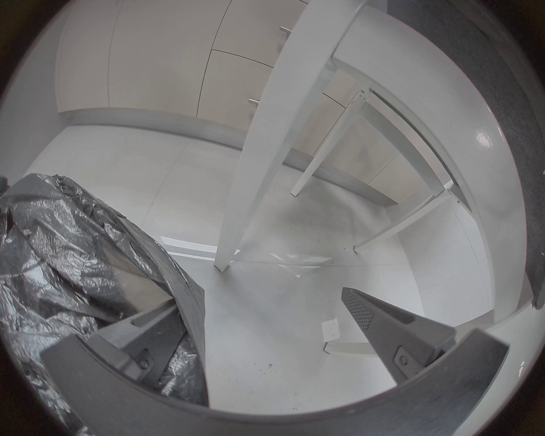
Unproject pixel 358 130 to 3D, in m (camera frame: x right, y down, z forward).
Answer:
(0.323, -0.331, 0.458)

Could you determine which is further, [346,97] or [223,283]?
[346,97]

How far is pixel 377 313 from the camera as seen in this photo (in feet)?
0.18

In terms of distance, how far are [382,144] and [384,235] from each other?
393mm

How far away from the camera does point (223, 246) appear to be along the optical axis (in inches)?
8.42

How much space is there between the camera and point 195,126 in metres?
0.47

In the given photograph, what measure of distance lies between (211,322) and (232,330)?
45mm

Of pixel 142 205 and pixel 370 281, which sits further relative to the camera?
pixel 370 281

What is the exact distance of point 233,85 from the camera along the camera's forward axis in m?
0.33

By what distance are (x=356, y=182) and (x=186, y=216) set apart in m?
0.82

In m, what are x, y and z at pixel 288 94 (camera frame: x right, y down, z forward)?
(0.008, -0.067, 0.065)

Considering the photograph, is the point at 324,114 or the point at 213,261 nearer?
the point at 213,261

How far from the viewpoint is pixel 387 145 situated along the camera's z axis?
1.636ft

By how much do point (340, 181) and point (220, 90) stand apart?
69.0 centimetres

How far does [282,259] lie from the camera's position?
15.06 inches

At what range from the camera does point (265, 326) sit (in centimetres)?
26.9

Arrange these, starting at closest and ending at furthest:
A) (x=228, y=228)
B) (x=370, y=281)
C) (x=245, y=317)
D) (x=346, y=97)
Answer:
(x=228, y=228)
(x=245, y=317)
(x=346, y=97)
(x=370, y=281)

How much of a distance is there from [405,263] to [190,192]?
1.13 metres

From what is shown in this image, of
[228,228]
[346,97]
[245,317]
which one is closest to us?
[228,228]

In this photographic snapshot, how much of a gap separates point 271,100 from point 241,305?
33.1 centimetres

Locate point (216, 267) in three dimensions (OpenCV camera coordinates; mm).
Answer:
(-123, 108, 301)

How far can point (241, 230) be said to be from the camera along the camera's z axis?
0.17 m

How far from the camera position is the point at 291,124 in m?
0.07
